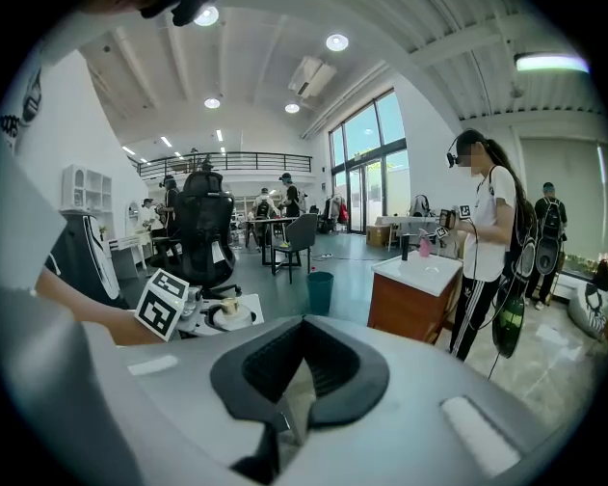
point column 243, row 169 to point column 311, row 122 straight line (feet):
11.1
point column 340, row 276 distance from lens (feet):
6.0
point column 222, row 135 depth from viewpoint (feet):
14.9
camera-to-point column 252, row 285 distance (feet):
5.3
